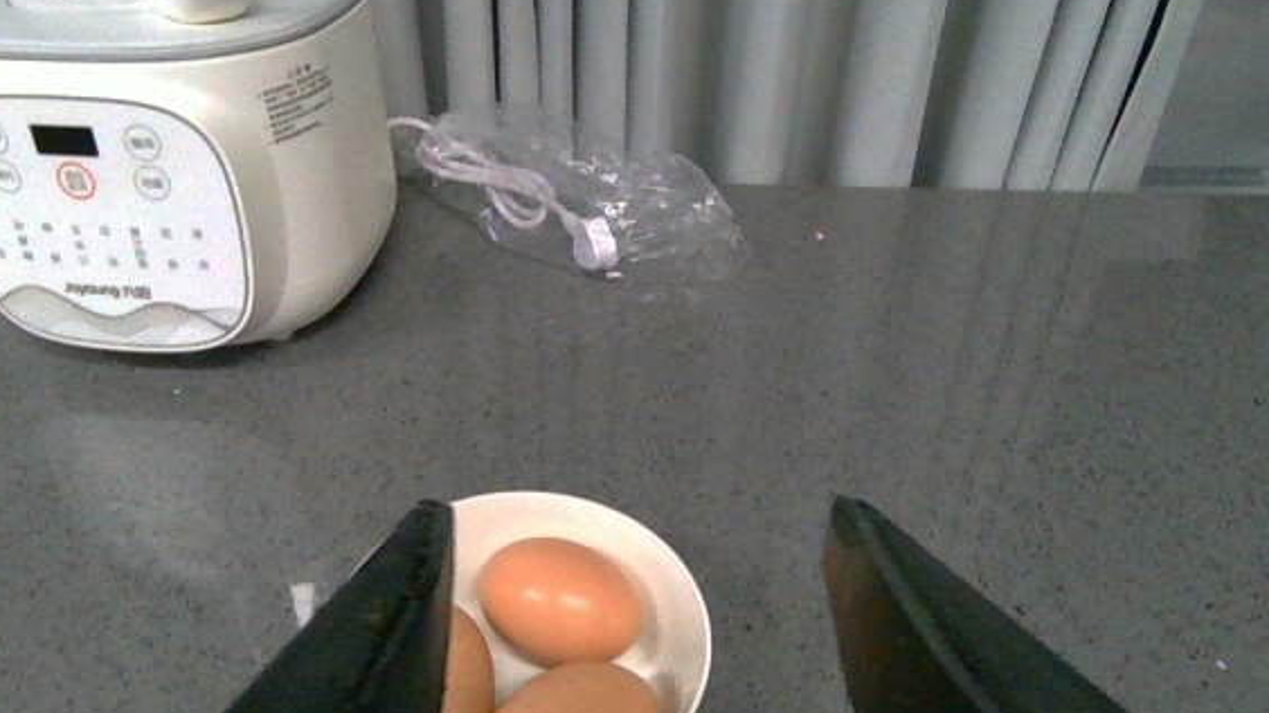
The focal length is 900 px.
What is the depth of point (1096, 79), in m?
0.628
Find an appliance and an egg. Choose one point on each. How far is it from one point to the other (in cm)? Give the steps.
Appliance: pixel (160, 156), depth ~ 40.0 cm
Egg: pixel (556, 599), depth ~ 29.7 cm
Offset in the image plane ~ 24.3 cm
Depth offset = 40.0 - 29.7 = 10.3 cm
Straight-line distance = sqrt(offset in the image plane**2 + depth offset**2) = sqrt(24.3**2 + 10.3**2) = 26.4 cm
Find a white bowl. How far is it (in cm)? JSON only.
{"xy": [671, 651], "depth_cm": 29.2}
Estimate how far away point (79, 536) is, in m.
0.374
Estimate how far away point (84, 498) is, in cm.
39.3
